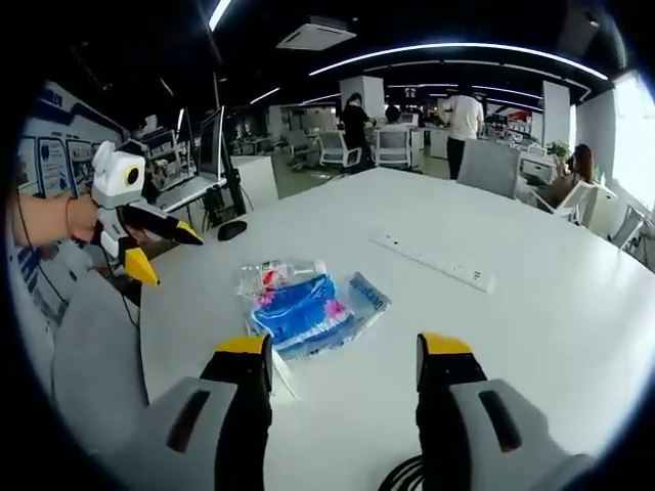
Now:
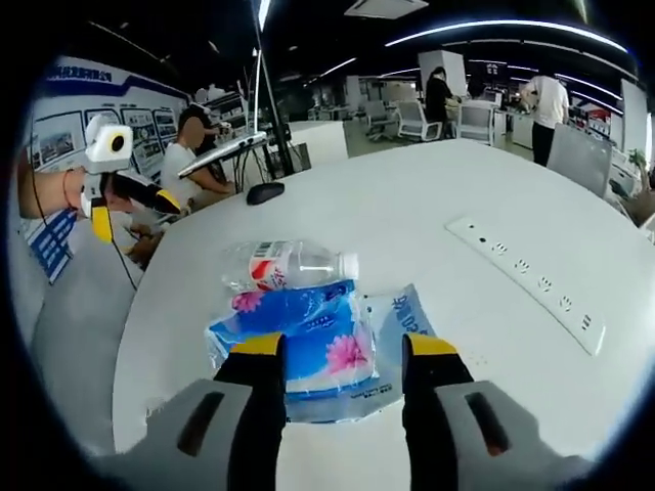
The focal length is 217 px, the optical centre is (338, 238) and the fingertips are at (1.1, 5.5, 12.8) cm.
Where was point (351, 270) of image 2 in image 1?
[322, 269]
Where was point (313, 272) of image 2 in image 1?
[301, 274]
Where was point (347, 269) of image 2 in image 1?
[320, 269]
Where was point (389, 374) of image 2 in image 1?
[360, 313]
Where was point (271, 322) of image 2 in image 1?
[283, 306]
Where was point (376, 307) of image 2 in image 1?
[340, 286]
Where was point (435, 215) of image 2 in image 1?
[361, 231]
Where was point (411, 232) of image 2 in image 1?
[349, 245]
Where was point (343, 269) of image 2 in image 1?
[318, 269]
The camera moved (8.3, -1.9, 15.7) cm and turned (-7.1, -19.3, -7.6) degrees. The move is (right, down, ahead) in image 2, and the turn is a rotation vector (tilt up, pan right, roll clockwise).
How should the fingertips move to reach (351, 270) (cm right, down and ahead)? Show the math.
Match in image 1: (322, 269)
Lens distortion: small
Without the rotation = (322, 269) rotated by (7.1, 19.3, 7.6) degrees = (394, 245)
Parallax in x = 394 - 351 = 43 px
Pixels from centre = 394 - 338 = 56 px
Depth = (focal length · move right - pixels from centre · move ahead) / parallax = (217 · 8.3 - 56 · 15.7) / 43 = (1801.1 - 879.2) / 43 = 921.9 / 43 = 21.4 cm
Right of the camera = (x - centre x) · depth / focal length = (351 - 338) · 21.4 / 217 = 1.3 cm
Down from the camera = (y - centre y) · depth / focal length = (270 - 238) · 21.4 / 217 = 3.2 cm
Offset = (right, down, depth) - fingertips = (1.3, 3.2, 21.4) - (1.1, 5.5, 12.8) = (0.2, -2.3, 8.6) cm
Would closing now pinch that exact spot? no
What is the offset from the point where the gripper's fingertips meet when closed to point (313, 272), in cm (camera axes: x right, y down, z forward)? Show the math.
Match in image 1: (301, 274)
Lens distortion: small
Without the rotation = (301, 274) rotated by (7.1, 19.3, 7.6) degrees = (372, 246)
Parallax in x = 372 - 313 = 59 px
Pixels from centre = 372 - 338 = 34 px
Depth = (focal length · move right - pixels from centre · move ahead) / parallax = (217 · 8.3 - 34 · 15.7) / 59 = (1801.1 - 533.8) / 59 = 1267.3 / 59 = 21.5 cm
Right of the camera = (x - centre x) · depth / focal length = (313 - 338) · 21.5 / 217 = -2.5 cm
Down from the camera = (y - centre y) · depth / focal length = (272 - 238) · 21.5 / 217 = 3.4 cm
Offset = (right, down, depth) - fingertips = (-2.5, 3.4, 21.5) - (1.1, 5.5, 12.8) = (-3.6, -2.1, 8.7) cm
Would closing now pinch that exact spot? no
